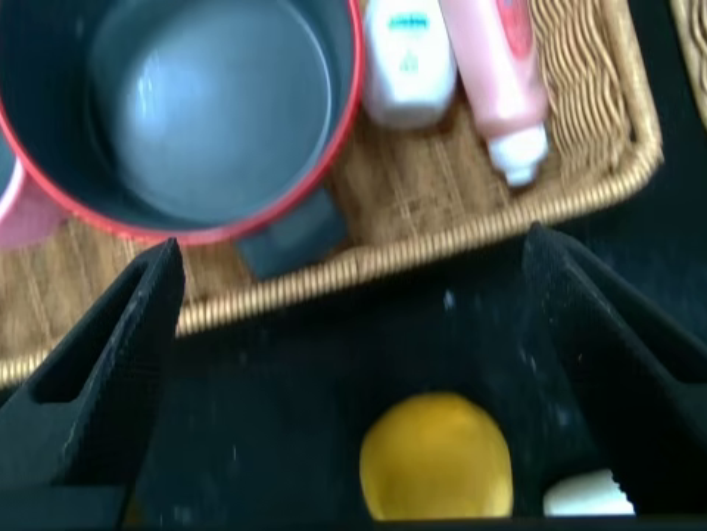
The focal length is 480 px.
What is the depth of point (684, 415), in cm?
6.9
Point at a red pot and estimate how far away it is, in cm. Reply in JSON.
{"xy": [171, 102], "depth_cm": 22.9}
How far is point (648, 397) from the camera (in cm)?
7.6
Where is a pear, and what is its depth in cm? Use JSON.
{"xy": [436, 453], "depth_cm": 21.0}
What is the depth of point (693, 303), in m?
0.26
